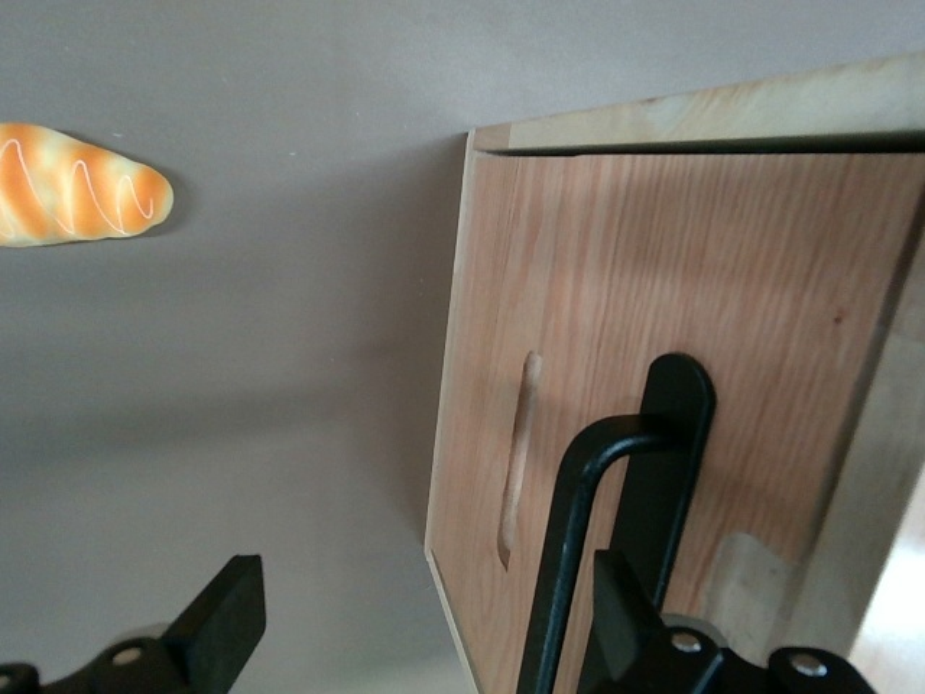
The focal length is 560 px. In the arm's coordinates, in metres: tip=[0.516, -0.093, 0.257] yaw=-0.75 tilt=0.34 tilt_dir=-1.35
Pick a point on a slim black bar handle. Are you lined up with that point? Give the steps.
Slim black bar handle: at (570, 550)
Going straight down, the gripper lands at: (345, 310)
Gap right in the picture ≈ 0.041 m
Gap up in the picture ≈ -0.008 m
Picture right, in the arm's axes = (cos(yaw), sin(yaw)) = (cos(-0.75), sin(-0.75)) = (0.732, -0.682)
Picture up, in the arm's axes = (-sin(yaw), cos(yaw)) = (0.682, 0.732)
Move = gap right × picture right + gap up × picture up = 0.041 × (0.732, -0.682) + (-0.008) × (0.682, 0.732) = (0.025, -0.034) m
Goal = tip + move = (0.516, -0.093) + (0.025, -0.034) = (0.541, -0.127) m
Length of the move = √(0.025² + (-0.034)²) = 0.042 m
Lined up (within 0.02 m)? 0.042 ≥ 0.02, so no
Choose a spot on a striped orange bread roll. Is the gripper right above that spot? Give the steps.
Striped orange bread roll: at (72, 184)
Going straight down, the gripper lands at: (345, 310)
Gap right in the picture ≈ -0.138 m
Gap up in the picture ≈ 0.091 m
Picture right, in the arm's axes = (cos(yaw), sin(yaw)) = (cos(-0.75), sin(-0.75)) = (0.732, -0.682)
Picture up, in the arm's axes = (-sin(yaw), cos(yaw)) = (0.682, 0.732)
Move = gap right × picture right + gap up × picture up = -0.138 × (0.732, -0.682) + 0.091 × (0.682, 0.732) = (-0.039, 0.161) m
Goal = tip + move = (0.516, -0.093) + (-0.039, 0.161) = (0.477, 0.068) m
Length of the move = √((-0.039)² + 0.161²) = 0.166 m
Lined up (within 0.02 m)? 0.166 ≥ 0.02, so no
